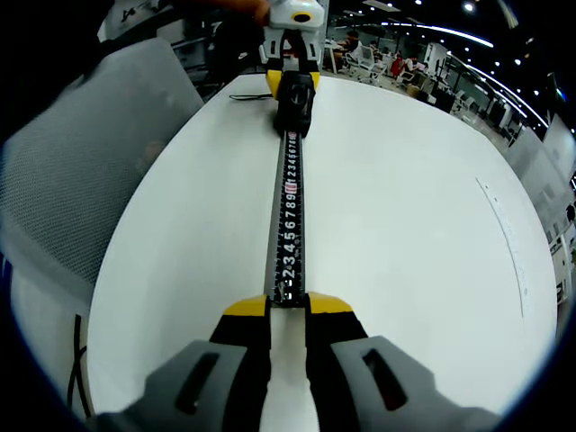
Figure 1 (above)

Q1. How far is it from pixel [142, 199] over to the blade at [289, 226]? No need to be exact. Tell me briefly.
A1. About 177 millimeters apart.

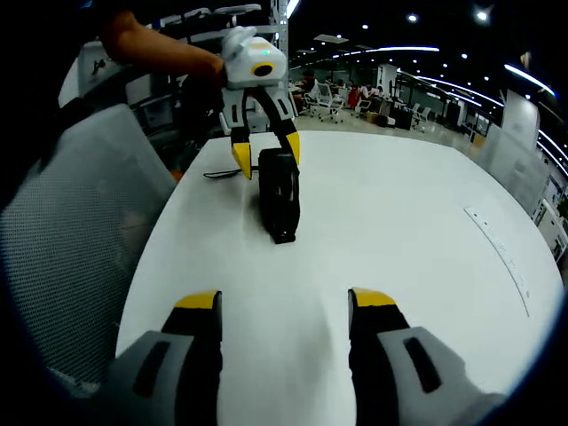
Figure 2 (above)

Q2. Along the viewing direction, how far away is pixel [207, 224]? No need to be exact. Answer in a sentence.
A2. I'd estimate 239 millimeters.

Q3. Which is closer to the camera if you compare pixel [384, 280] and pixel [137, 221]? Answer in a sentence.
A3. Pixel [384, 280] is closer to the camera.

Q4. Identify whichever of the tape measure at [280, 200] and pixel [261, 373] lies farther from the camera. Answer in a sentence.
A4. The more distant is the tape measure at [280, 200].

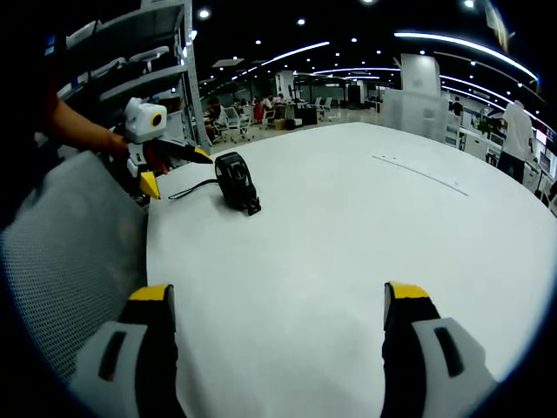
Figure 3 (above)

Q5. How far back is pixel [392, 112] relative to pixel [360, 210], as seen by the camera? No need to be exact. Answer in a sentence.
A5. Depth difference is 589 millimeters.

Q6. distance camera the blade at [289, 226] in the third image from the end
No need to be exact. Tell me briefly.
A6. About 150 millimeters from the camera.

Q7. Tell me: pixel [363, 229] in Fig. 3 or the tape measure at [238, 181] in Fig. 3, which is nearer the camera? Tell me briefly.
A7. Looks like pixel [363, 229] in Fig. 3.

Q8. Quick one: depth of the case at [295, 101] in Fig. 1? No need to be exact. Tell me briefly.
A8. Depth: 208 millimeters.

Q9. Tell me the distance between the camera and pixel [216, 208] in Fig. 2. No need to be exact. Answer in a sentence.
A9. Its depth is about 266 millimeters.

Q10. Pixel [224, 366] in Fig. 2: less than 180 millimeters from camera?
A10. yep

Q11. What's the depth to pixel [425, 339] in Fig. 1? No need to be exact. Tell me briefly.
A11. About 104 millimeters from the camera.

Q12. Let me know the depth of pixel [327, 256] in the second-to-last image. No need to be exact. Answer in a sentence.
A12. That's 200 millimeters.

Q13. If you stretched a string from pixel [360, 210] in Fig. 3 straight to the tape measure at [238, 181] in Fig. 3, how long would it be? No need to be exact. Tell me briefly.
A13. ~202 millimeters

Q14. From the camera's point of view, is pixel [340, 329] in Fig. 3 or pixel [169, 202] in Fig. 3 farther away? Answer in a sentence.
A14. Pixel [169, 202] in Fig. 3 is more distant.

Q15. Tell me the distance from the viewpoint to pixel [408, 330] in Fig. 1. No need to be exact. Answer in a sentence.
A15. The depth is 111 millimeters.

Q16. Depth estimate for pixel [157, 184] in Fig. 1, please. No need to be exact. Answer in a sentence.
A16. I'd estimate 187 millimeters.

